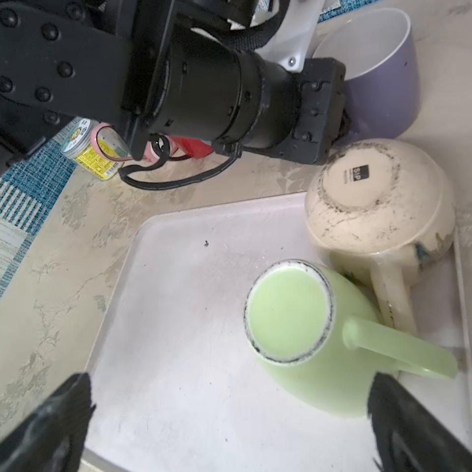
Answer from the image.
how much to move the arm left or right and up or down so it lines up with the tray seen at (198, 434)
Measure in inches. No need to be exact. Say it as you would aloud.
One inch left / eight inches down.
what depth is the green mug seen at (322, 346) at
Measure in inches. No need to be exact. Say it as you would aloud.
Seven inches.
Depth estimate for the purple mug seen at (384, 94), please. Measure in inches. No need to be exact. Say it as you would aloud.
Twelve inches.
